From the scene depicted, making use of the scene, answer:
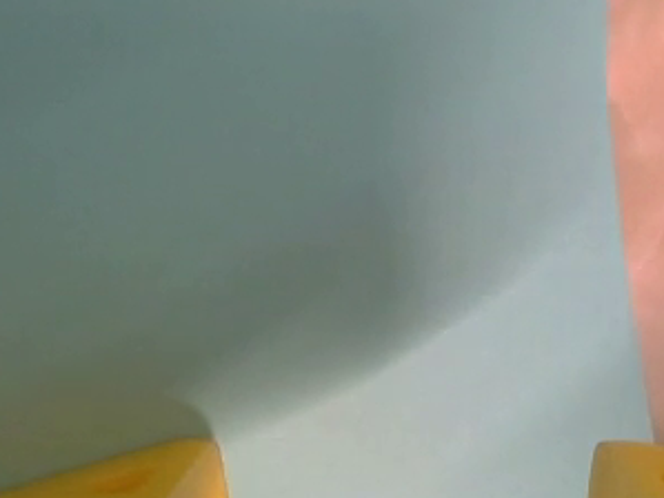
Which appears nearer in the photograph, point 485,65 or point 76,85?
point 76,85

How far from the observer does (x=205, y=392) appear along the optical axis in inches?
3.69

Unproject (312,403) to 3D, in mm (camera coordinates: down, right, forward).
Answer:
(17, -2, 102)

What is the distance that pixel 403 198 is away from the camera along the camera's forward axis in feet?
0.326

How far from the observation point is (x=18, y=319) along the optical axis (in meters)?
0.080

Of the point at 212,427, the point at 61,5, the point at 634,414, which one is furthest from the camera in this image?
the point at 634,414

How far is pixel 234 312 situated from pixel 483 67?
0.039 metres

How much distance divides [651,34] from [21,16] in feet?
0.266

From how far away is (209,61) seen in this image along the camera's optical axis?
81mm

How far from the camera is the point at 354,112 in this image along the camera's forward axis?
9.2cm

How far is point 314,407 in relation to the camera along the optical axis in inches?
4.05

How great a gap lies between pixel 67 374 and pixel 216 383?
16 mm

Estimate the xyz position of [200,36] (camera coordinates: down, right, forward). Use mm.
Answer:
(-19, -12, 80)

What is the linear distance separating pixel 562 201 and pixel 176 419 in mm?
56

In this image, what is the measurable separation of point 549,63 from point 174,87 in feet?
0.160

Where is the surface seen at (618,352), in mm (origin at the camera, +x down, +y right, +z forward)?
(16, 44, 133)

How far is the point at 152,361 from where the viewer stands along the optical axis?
89 millimetres

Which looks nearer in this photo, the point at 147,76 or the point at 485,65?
the point at 147,76

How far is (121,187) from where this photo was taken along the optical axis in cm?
8.1

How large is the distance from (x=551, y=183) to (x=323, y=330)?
37 millimetres

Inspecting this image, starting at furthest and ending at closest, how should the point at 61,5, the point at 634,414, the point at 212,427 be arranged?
the point at 634,414, the point at 212,427, the point at 61,5

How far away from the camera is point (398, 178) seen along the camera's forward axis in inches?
3.86

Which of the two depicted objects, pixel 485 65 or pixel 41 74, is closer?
pixel 41 74
